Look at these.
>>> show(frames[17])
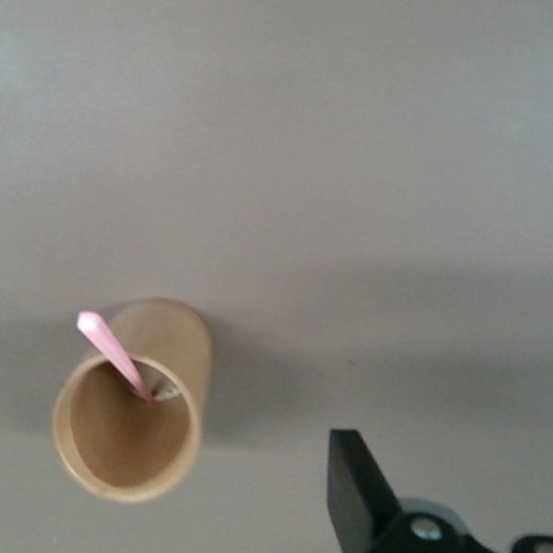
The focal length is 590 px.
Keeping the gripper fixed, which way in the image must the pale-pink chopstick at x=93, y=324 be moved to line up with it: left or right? Right.
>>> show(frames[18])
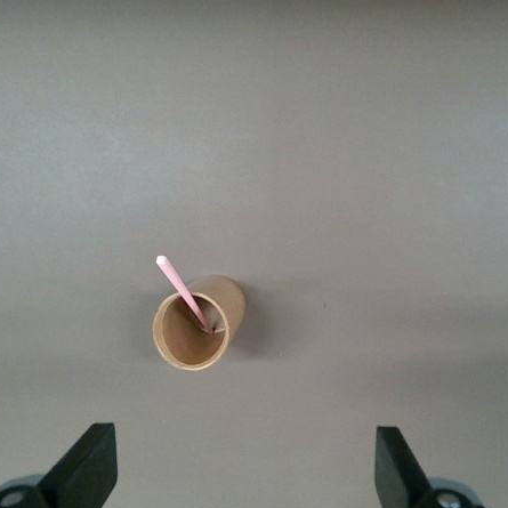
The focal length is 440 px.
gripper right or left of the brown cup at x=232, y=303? Right.
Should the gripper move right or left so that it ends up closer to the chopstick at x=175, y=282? Left.
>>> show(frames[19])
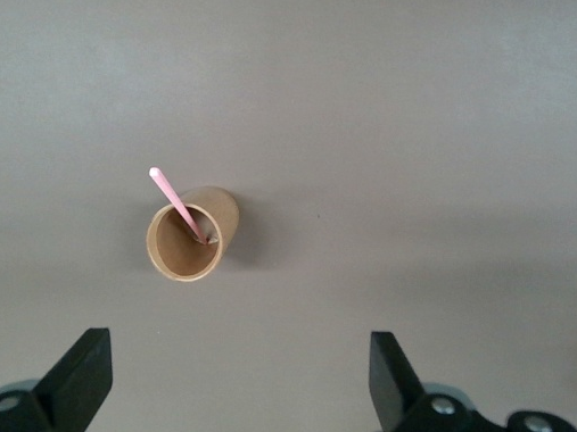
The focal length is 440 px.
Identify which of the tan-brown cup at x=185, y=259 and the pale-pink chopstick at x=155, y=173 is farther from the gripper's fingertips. The tan-brown cup.
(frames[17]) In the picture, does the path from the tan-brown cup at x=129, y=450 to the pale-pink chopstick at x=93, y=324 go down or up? Up.
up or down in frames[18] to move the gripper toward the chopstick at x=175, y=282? Up.
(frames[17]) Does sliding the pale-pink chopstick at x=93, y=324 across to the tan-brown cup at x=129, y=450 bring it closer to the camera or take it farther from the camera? Farther.
